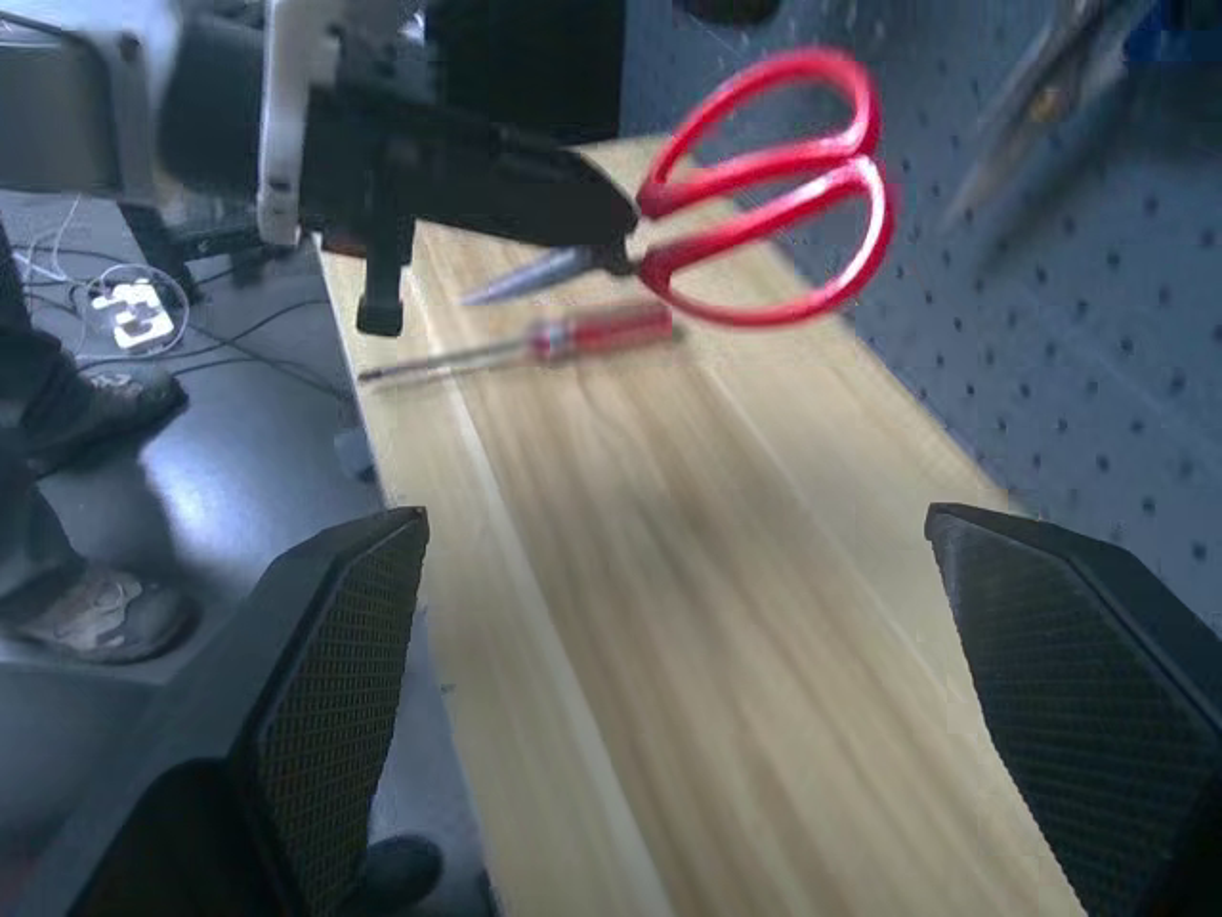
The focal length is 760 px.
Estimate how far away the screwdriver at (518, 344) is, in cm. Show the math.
Physical size ≈ 18.8 cm
Endpoints: (360, 371), (671, 320)
Size in pixels = √((671 - 360)² + (371 - 320)²) = 315 px
Depth = focal length × physical size / size in pixels = 760 × 18.8 / 315 = 45.4 cm
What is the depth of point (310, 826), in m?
0.066
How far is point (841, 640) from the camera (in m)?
0.339
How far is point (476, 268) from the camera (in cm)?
50.3
